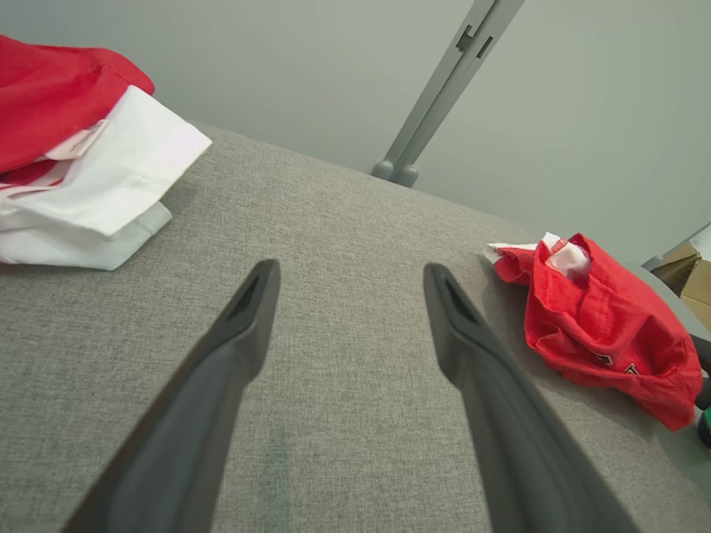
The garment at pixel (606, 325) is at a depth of 25.3 centimetres.
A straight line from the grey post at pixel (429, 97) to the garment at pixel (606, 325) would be 42.0 centimetres long.
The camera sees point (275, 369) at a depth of 17.6 centimetres.
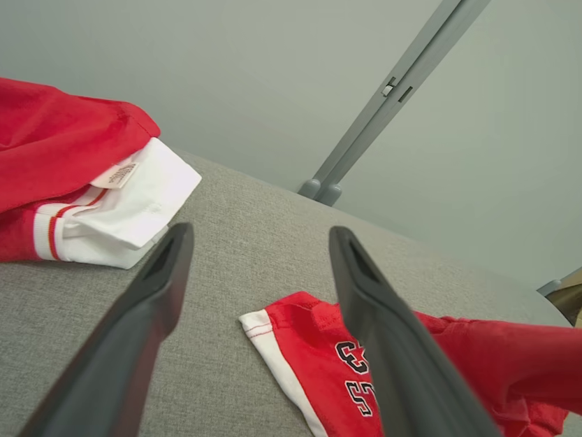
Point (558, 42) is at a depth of 57.4 centimetres.
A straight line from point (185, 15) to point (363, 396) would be 49.0 centimetres long.
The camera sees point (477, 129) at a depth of 66.3 centimetres.
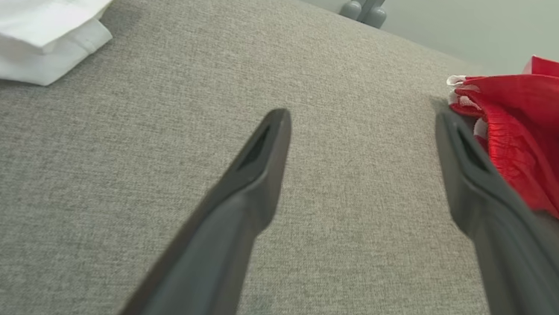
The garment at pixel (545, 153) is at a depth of 25.6 centimetres.
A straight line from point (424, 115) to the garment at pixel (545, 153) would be 10.0 centimetres long.
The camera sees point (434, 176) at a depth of 25.4 centimetres.
